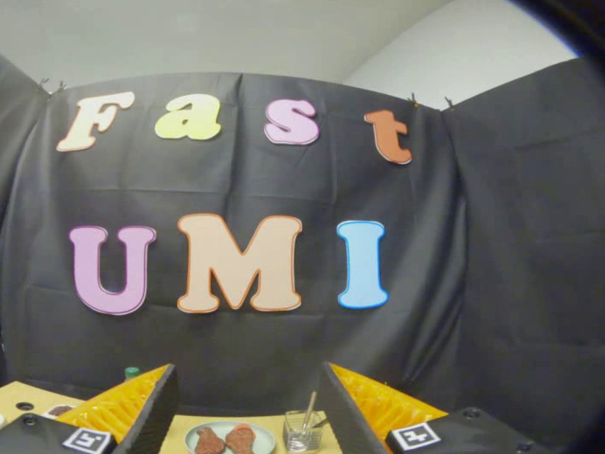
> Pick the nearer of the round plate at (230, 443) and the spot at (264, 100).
round plate at (230, 443)
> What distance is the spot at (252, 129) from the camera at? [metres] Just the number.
0.860
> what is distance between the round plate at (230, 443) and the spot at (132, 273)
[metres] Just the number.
0.578
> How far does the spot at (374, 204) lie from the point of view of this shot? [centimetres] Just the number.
89.7
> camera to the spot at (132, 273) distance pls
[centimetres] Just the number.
67.7
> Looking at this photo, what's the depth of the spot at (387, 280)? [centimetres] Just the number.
85.1
